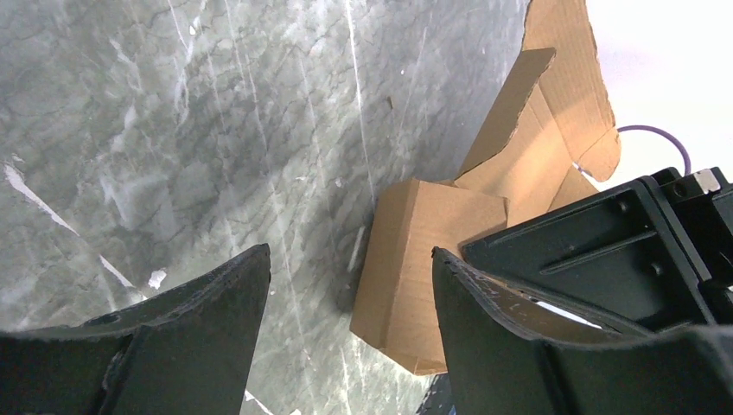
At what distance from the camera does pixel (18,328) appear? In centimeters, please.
Pixel (18,328) sits about 12 centimeters away.
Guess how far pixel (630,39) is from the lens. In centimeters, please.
It's 54 centimeters away.
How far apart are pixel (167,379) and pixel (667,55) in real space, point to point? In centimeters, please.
Roughly 71 centimeters.
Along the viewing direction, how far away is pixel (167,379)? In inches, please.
Pixel (167,379) sits about 3 inches away.
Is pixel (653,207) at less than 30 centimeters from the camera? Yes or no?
yes
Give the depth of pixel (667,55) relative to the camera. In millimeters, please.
533 millimeters or so.
